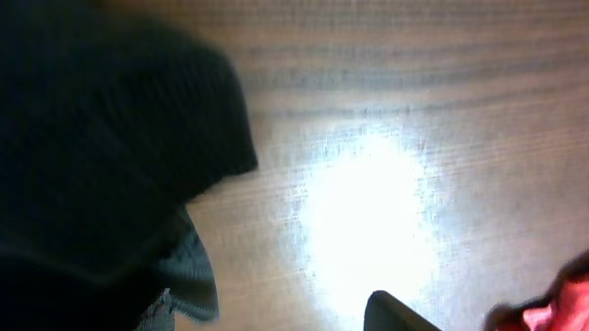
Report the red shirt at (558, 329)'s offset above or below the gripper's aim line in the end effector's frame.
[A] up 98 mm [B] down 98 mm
[B] down 98 mm
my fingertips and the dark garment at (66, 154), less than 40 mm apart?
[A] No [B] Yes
[A] No
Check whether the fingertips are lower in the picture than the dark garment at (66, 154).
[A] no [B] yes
[B] yes
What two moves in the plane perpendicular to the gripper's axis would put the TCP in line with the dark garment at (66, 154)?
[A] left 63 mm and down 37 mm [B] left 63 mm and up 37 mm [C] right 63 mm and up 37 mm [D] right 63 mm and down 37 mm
[B] left 63 mm and up 37 mm
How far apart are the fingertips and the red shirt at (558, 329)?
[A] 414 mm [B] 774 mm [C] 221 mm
[C] 221 mm
